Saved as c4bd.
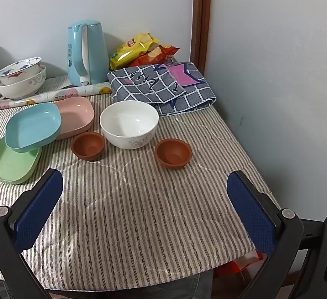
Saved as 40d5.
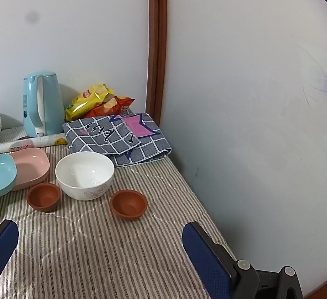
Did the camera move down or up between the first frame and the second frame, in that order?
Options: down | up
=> up
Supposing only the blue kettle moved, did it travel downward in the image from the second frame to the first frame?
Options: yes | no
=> no
